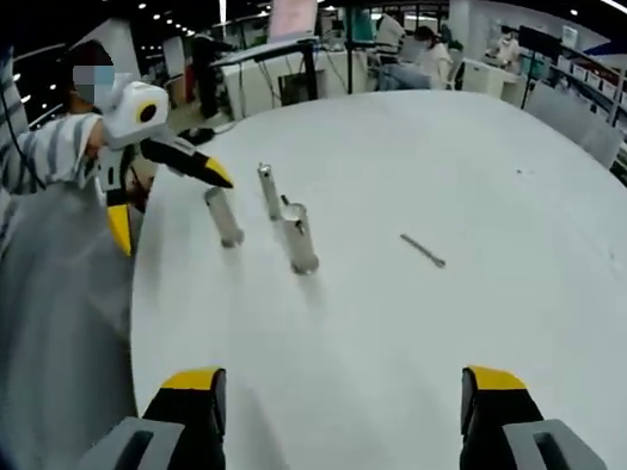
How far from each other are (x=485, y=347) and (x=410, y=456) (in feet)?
0.333

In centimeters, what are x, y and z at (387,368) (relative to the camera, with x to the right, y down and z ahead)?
(5.1, 9.3, 15.5)

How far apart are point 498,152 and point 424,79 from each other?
5.962ft

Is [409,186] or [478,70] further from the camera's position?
[478,70]

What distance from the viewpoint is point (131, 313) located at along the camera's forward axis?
0.212 meters

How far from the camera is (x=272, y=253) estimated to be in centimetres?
24.5

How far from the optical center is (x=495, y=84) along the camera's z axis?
213.4 cm

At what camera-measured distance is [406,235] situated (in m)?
0.241

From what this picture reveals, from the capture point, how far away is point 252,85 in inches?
66.75

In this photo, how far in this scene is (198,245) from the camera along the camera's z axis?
26.8 cm

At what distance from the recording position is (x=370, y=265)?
220 millimetres

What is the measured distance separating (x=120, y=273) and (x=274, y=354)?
0.243 m

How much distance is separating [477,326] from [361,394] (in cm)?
10.8

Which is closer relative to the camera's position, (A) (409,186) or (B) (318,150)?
(A) (409,186)

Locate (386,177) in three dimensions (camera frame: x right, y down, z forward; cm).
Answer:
(9.4, -7.7, 31.7)

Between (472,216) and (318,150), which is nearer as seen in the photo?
(472,216)

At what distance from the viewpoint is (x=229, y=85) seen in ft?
6.214

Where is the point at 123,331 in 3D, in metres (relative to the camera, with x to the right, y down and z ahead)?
(-0.227, 0.103, 0.220)

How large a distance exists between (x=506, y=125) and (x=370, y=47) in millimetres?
1461

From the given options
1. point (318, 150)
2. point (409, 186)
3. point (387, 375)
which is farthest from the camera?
point (318, 150)

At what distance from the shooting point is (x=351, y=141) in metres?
0.403

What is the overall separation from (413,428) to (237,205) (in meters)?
0.296

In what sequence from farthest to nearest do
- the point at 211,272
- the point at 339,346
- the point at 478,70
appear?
the point at 478,70
the point at 211,272
the point at 339,346
